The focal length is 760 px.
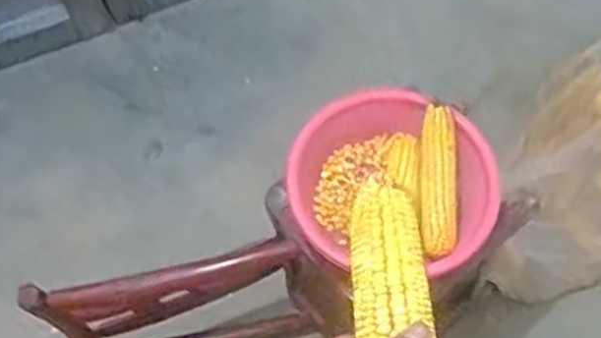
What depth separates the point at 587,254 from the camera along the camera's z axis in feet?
4.346

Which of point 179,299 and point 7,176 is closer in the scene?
point 179,299

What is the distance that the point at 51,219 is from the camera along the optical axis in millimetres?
1484

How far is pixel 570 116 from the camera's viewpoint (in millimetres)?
1392

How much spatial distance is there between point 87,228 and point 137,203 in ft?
0.343

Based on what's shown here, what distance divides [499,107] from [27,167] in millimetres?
969

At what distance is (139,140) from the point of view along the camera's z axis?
5.158 feet

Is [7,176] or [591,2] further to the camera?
[591,2]

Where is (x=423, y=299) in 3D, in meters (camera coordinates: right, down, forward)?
(0.077, 0.082, 0.469)

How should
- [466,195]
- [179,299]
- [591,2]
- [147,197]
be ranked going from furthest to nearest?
1. [591,2]
2. [147,197]
3. [179,299]
4. [466,195]

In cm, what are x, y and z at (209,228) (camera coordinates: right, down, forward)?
(-18.8, 12.3, 157.7)

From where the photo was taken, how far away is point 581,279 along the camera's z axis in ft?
4.413

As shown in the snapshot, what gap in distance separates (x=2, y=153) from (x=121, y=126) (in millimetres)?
235

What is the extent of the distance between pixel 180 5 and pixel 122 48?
0.162 meters

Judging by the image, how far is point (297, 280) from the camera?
4.455 feet

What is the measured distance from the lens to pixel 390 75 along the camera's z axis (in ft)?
5.235

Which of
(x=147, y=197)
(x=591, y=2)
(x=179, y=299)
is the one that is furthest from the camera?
(x=591, y=2)

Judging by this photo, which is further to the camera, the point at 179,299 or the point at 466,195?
the point at 179,299

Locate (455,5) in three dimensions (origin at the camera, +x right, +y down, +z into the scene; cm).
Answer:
(36.5, -38.4, 176.5)

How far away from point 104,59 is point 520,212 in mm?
1042

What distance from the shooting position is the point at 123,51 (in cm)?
172.7

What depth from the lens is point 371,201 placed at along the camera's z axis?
1.638 ft

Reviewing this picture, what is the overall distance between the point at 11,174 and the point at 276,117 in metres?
0.536
